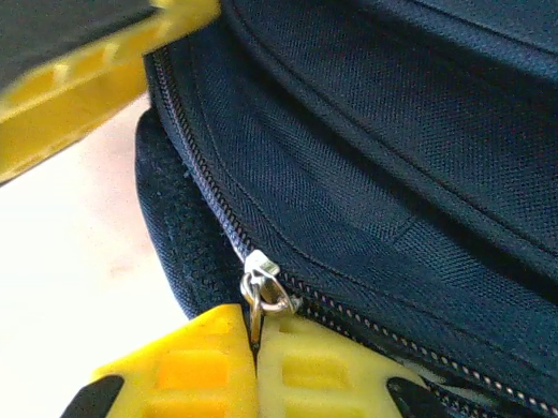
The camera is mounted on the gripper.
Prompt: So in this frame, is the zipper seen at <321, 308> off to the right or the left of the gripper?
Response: Right.

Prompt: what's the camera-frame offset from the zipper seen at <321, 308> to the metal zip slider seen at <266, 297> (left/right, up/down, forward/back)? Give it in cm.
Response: 1.2 centimetres left / 0.2 centimetres up / 0.0 centimetres forward.

